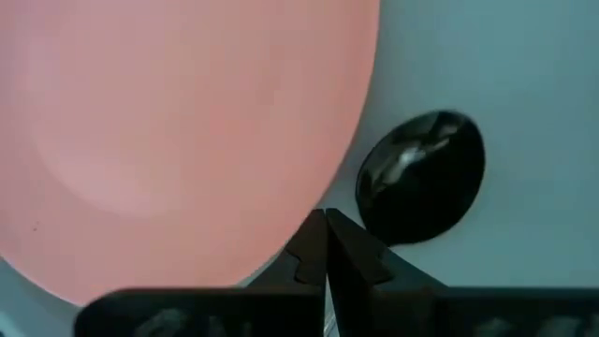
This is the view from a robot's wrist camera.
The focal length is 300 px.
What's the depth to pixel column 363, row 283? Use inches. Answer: 2.4
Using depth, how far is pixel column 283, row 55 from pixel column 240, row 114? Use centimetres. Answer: 3.0
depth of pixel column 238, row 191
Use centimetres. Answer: 13.2
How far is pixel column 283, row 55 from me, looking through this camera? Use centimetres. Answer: 12.0
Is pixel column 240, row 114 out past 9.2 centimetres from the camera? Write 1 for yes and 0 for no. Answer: 1
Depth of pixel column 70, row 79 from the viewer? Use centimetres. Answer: 15.4
